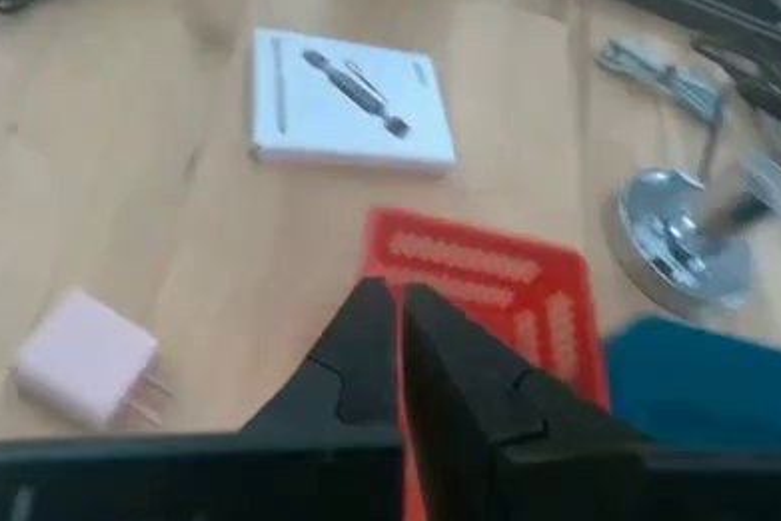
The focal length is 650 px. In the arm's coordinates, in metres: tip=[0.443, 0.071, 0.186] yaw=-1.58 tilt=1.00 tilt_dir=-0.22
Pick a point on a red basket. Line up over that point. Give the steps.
Red basket: at (512, 278)
Going straight down, the gripper lands at: (213, 519)
Gap right in the picture ≈ 0.130 m
Gap up in the picture ≈ 0.112 m
Picture right, in the arm's axes = (cos(yaw), sin(yaw)) = (cos(-1.58), sin(-1.58)) = (-0.009, -1.000)
Picture up, in the arm's axes = (-sin(yaw), cos(yaw)) = (1.000, -0.009)
Move = gap right * picture right + gap up * picture up = 0.130 * (-0.009, -1.000) + 0.112 * (1.000, -0.009) = (0.111, -0.131) m
Goal = tip + move = (0.443, 0.071) + (0.111, -0.131) = (0.554, -0.060) m
Distance to move = sqrt(0.111^2 + (-0.131)^2) = 0.172 m
Lined up already (within 0.02 m)? 0.172 >= 0.02, so no
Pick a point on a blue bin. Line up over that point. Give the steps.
Blue bin: at (712, 392)
Going straight down, the gripper lands at: (213, 519)
Gap right in the picture ≈ 0.254 m
Gap up in the picture ≈ 0.072 m
Picture right, in the arm's axes = (cos(yaw), sin(yaw)) = (cos(-1.58), sin(-1.58)) = (-0.009, -1.000)
Picture up, in the arm's axes = (-sin(yaw), cos(yaw)) = (1.000, -0.009)
Move = gap right * picture right + gap up * picture up = 0.254 * (-0.009, -1.000) + 0.072 * (1.000, -0.009) = (0.070, -0.255) m
Goal = tip + move = (0.443, 0.071) + (0.070, -0.255) = (0.513, -0.184) m
Distance to move = sqrt(0.070^2 + (-0.255)^2) = 0.264 m
Lined up already (within 0.02 m)? 0.264 >= 0.02, so no
